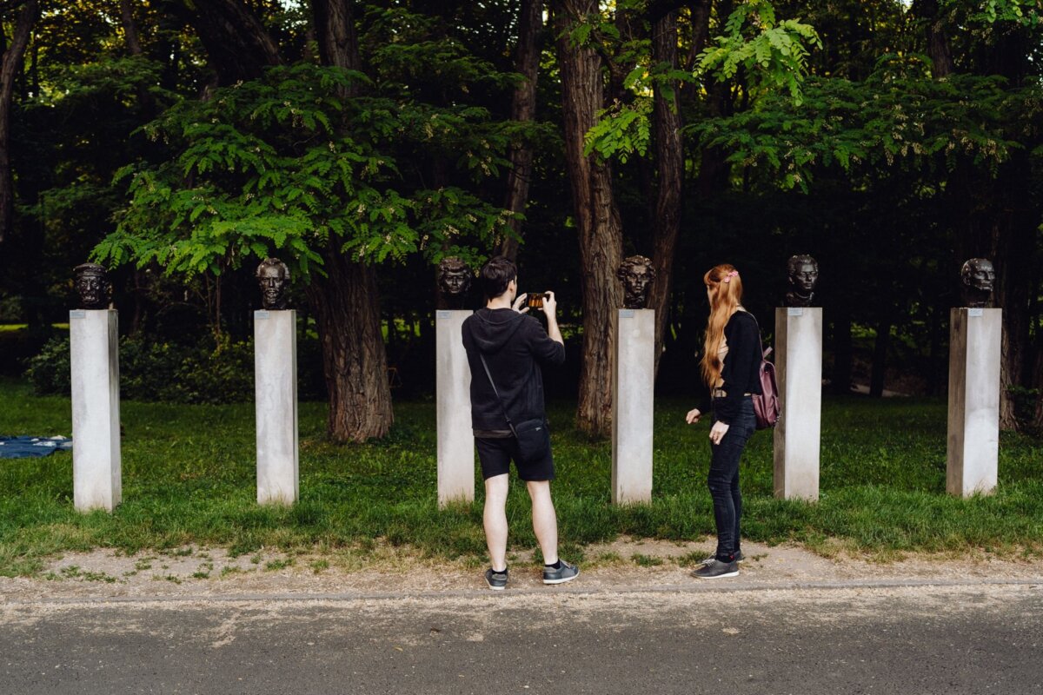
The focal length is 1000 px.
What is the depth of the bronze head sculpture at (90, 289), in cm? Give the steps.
Edge pixels: (92, 262), (92, 309)
Physical span ≈ 37.2 cm
Span in pixels = 309 - 262 = 47 px
Depth = focal length * physical span / span in pixels = 1000 * 37.2 / 47 = 791.5 cm
